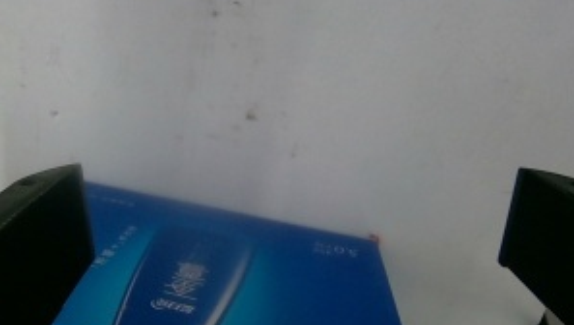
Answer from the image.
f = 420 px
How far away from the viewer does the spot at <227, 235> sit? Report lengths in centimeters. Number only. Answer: 29.3
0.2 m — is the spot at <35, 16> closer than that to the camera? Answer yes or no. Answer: No
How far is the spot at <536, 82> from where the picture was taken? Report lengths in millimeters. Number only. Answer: 297
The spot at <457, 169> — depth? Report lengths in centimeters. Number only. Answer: 31.7
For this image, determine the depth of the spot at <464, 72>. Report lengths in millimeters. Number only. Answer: 297
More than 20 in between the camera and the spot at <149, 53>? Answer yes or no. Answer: No
